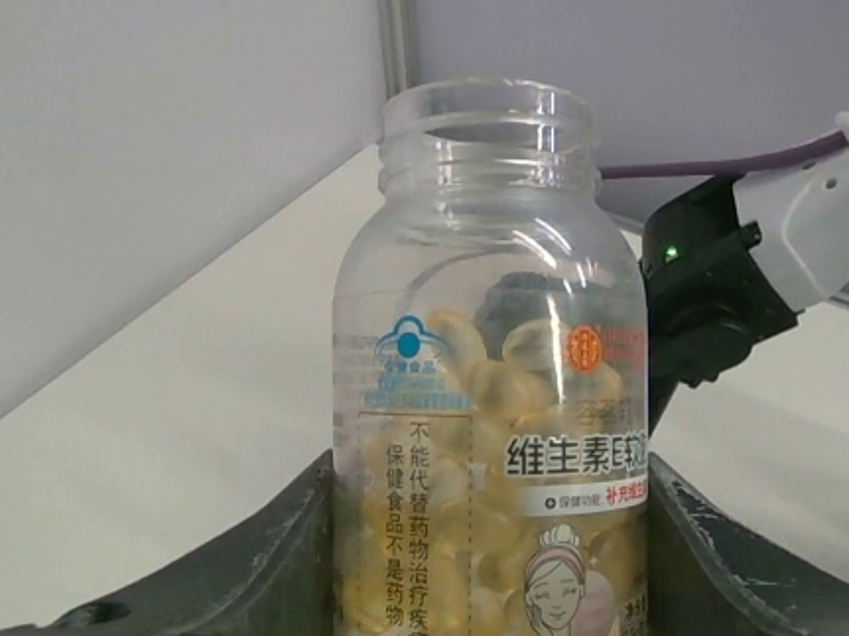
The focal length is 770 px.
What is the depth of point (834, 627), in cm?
6.8
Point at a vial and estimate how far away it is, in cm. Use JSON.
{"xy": [491, 308], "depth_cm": 10.9}
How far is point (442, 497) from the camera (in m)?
0.11
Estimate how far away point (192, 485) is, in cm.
60.8
